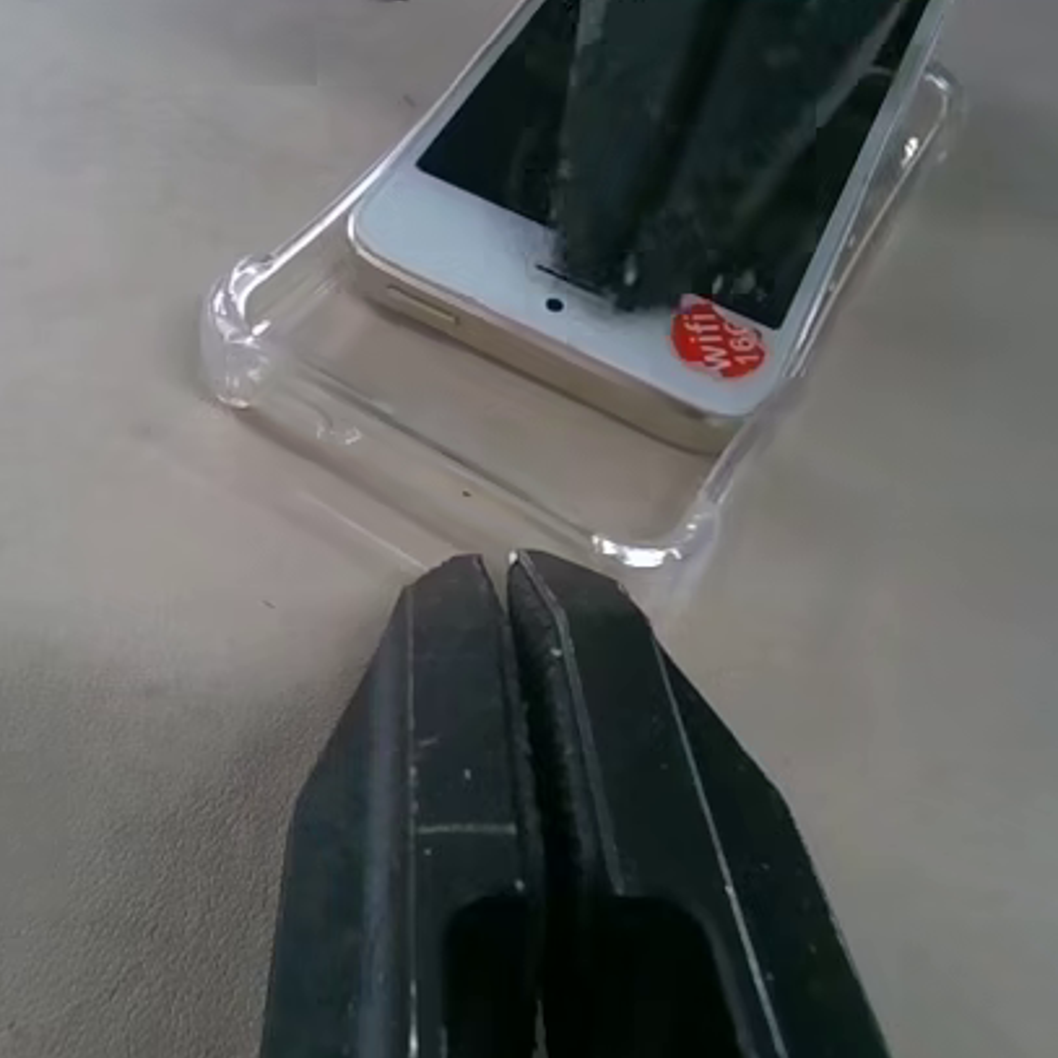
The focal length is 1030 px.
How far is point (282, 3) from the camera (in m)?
0.16
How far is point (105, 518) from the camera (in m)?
0.11
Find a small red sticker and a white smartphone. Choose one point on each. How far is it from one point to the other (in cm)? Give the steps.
Small red sticker: at (723, 339), depth ≈ 11.4 cm
White smartphone: at (484, 274), depth ≈ 11.7 cm
Difference in the image plane ≈ 2.8 cm
Depth difference = 11.7 - 11.4 = 0.3 cm
Distance = √(difference in the image plane² + depth difference²) = √(2.8² + 0.3²) = 2.8 cm
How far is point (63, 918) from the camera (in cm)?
8.6
